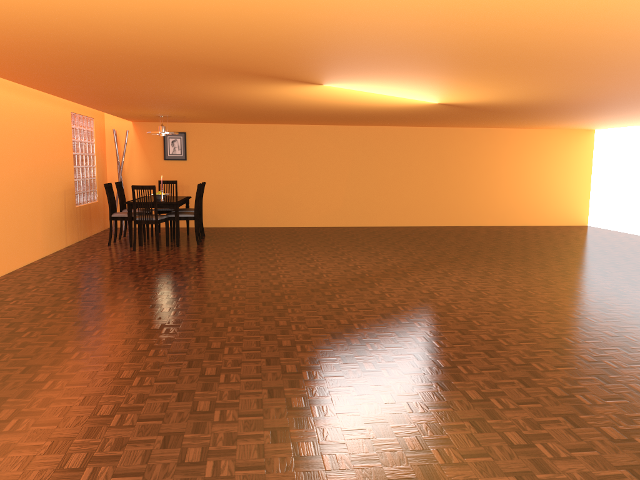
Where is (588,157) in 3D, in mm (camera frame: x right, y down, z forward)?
(4803, -1482, 9916)

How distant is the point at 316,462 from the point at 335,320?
6.03 ft

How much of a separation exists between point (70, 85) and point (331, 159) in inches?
206

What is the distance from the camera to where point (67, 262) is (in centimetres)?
597

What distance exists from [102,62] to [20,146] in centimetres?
268

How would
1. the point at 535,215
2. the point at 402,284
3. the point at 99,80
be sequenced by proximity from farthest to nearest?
the point at 535,215 → the point at 402,284 → the point at 99,80

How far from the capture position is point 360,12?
7.71 feet

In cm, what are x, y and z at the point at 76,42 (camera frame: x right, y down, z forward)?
(-132, -107, 300)

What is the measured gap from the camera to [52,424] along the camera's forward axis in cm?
229

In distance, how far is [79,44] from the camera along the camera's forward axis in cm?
303

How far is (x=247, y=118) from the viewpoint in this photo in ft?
26.3

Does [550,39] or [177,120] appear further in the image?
[177,120]

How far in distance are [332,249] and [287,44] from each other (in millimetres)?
4196

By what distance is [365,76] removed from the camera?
4.07 meters

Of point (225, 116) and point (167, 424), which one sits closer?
point (167, 424)

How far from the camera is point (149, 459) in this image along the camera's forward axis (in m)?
2.03

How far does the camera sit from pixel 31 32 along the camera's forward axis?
2760 mm

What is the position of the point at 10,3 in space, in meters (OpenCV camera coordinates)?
(-1.26, -0.96, 2.26)

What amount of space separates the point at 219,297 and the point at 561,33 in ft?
9.97

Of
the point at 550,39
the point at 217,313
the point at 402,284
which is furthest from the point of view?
the point at 402,284

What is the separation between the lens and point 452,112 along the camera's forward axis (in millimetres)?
6774

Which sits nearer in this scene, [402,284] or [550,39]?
[550,39]

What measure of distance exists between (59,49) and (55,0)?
42.4 inches
